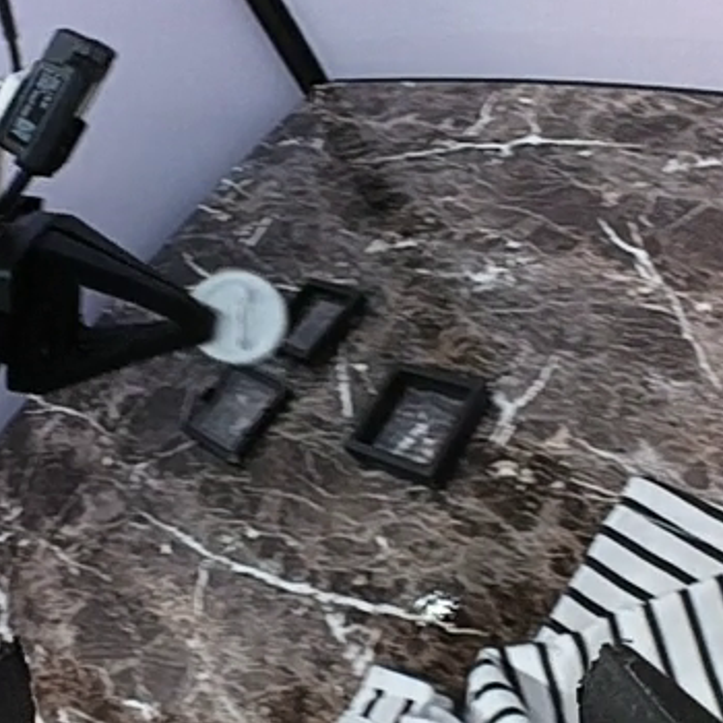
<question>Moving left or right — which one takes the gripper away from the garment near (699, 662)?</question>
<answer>Left</answer>
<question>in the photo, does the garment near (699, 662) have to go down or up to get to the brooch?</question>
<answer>Up</answer>
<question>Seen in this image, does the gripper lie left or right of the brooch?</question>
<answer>Right</answer>
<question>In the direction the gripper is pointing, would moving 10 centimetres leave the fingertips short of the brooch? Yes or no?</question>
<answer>Yes</answer>
